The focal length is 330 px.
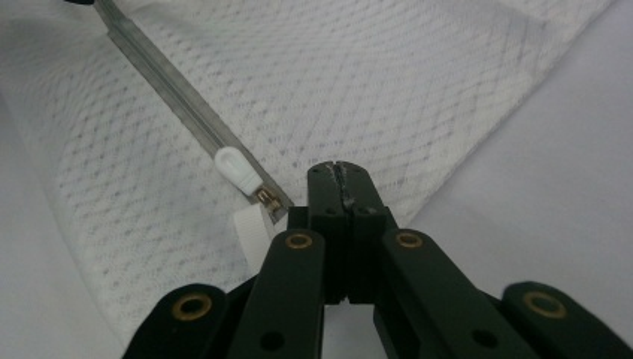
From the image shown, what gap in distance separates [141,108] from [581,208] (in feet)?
0.61

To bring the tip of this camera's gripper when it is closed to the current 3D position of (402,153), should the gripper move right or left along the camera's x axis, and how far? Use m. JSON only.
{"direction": "right", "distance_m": 0.025}

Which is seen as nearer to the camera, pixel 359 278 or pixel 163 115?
pixel 359 278

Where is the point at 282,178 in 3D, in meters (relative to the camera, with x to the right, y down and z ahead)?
(-0.013, 0.000, 0.124)

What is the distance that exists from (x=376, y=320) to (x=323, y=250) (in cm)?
2.4

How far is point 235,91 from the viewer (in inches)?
6.05

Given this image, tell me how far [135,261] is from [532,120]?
0.523ft

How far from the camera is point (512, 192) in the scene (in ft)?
0.37

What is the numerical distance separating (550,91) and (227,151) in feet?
0.41

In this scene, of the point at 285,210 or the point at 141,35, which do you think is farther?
the point at 141,35

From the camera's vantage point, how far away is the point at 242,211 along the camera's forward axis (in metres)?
0.10

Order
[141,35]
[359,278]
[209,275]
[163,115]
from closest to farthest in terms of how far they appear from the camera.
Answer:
[359,278] < [209,275] < [163,115] < [141,35]

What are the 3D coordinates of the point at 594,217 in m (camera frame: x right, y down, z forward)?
(0.090, 0.012, 0.104)

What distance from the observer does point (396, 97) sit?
0.452 feet

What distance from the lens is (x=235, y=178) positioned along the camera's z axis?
11.3 centimetres

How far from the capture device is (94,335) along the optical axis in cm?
13.5

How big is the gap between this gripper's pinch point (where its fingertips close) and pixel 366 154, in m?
0.03

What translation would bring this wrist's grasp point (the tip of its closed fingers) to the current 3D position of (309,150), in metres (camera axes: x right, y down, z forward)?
(-0.011, -0.019, 0.027)

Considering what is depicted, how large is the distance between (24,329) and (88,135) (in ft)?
0.30

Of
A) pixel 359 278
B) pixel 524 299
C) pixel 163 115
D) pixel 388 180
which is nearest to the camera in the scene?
pixel 524 299

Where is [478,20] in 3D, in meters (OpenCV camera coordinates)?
(0.071, -0.070, 0.142)

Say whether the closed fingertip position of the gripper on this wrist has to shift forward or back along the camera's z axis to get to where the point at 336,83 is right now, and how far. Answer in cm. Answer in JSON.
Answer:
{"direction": "forward", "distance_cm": 3.6}

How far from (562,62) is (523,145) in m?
0.04

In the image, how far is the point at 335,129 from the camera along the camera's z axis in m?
0.14

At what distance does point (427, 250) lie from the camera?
67 millimetres

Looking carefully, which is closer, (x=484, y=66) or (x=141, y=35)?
(x=484, y=66)

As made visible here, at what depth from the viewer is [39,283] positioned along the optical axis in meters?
0.15
